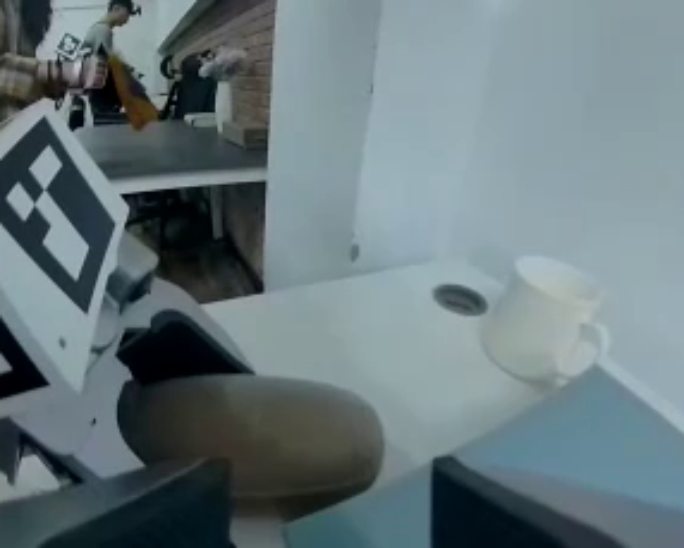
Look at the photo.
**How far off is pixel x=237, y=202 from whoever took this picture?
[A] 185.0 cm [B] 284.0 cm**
A

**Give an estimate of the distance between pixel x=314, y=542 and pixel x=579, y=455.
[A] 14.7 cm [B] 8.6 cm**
A

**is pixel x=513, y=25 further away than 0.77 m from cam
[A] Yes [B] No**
B

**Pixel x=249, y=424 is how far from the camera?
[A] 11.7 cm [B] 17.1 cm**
B

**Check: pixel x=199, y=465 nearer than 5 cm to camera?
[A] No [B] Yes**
A

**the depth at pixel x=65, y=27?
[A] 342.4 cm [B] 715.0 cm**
A

